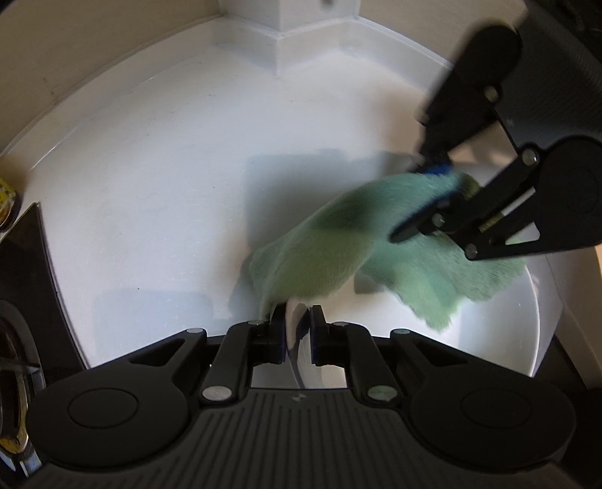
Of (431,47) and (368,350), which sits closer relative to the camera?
(368,350)

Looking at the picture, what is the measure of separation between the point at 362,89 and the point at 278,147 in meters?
0.178

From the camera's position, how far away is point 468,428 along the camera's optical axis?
4.3 cm

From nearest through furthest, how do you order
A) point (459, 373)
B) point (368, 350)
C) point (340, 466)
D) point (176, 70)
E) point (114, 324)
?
point (340, 466), point (459, 373), point (368, 350), point (114, 324), point (176, 70)

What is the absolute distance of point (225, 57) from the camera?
0.389 meters

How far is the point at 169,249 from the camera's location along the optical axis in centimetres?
25.0

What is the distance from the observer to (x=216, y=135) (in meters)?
0.310

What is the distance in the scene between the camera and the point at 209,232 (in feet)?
0.849

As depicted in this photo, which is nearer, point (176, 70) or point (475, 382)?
point (475, 382)

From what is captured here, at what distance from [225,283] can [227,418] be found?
0.646 feet

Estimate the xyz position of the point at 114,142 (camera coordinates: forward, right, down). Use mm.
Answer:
(306, -260, -151)

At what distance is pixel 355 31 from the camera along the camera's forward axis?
37.9cm

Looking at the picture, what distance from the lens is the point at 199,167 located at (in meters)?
0.289

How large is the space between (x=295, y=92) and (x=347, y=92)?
76 mm

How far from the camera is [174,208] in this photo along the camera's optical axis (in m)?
0.267

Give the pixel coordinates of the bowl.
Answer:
[500,338]

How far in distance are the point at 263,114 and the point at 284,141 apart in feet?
0.190

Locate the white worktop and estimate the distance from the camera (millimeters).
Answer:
(150, 169), 287 millimeters

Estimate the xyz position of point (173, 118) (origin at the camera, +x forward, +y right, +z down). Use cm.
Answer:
(32.3, -17.4, -18.0)
